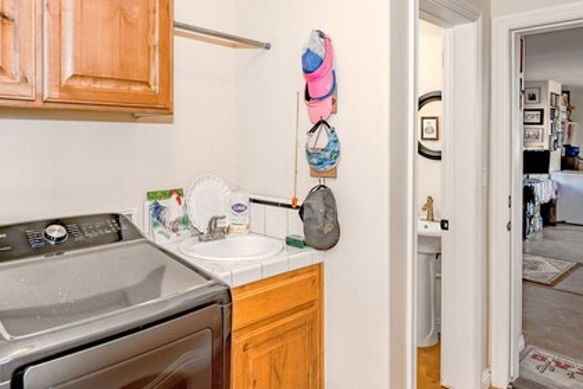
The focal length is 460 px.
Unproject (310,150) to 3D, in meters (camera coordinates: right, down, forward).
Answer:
(0.07, -0.19, 1.99)

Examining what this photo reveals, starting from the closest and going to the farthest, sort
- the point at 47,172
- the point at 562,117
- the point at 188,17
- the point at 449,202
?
the point at 47,172, the point at 188,17, the point at 449,202, the point at 562,117

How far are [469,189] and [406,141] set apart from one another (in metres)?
0.76

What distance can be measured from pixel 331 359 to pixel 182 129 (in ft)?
4.13

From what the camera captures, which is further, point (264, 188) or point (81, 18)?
point (264, 188)

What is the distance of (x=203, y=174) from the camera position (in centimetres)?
226

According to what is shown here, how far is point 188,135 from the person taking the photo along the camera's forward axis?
2.18m

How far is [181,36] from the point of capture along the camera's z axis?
211cm

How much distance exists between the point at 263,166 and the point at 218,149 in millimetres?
254

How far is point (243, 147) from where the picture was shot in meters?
2.37

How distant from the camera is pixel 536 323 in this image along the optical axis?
3704 millimetres

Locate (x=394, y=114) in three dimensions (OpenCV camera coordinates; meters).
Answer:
(0.40, -0.32, 1.86)

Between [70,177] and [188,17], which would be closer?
[70,177]

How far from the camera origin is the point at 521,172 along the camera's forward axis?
111 inches

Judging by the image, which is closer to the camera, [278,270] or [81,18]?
[81,18]

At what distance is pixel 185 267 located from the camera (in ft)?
4.63

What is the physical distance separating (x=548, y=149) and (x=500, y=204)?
5968 mm

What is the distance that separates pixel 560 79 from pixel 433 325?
6.32 m

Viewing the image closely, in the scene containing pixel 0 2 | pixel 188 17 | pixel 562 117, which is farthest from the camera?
pixel 562 117

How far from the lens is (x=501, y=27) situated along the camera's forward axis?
8.51ft

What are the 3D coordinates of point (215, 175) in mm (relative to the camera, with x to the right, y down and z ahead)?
(-394, -97, 2309)

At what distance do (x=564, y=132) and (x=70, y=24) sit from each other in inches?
389

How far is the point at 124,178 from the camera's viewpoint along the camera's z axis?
75.9 inches
